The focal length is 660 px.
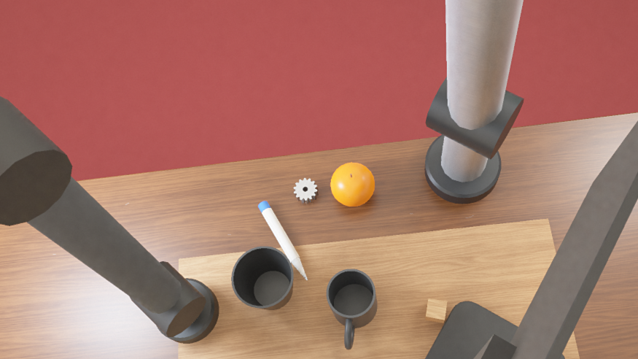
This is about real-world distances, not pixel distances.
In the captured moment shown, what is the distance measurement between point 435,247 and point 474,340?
14.5 cm

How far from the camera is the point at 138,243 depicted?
2.372 ft

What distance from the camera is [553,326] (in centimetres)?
48.3

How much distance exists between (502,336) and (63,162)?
65.7cm

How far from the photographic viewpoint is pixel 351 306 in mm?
963

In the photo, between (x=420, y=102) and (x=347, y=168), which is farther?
(x=420, y=102)

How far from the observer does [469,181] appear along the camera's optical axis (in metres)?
0.984

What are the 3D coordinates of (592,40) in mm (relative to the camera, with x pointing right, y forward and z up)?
(737, 1777, 374)

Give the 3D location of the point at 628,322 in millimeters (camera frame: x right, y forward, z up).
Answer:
(430, 917, -199)

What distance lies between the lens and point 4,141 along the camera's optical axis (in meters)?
0.468

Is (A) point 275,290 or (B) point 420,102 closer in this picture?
(A) point 275,290

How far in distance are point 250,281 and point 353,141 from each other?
83.2cm

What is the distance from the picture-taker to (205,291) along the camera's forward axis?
3.163 ft

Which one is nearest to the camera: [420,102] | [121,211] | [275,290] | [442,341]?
[442,341]

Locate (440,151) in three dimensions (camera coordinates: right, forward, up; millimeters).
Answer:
(186, 1007, 43)

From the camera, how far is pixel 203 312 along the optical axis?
953 mm

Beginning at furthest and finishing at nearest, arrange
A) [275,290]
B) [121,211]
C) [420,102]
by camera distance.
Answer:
[420,102] > [121,211] > [275,290]

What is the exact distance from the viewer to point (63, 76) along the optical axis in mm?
1927

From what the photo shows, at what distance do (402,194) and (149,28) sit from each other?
122.4 centimetres

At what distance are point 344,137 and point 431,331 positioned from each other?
880 mm

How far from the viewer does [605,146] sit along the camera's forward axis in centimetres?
101.8

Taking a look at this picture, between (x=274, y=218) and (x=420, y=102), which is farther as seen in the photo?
(x=420, y=102)

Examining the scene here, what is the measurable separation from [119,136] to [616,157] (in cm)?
142.9
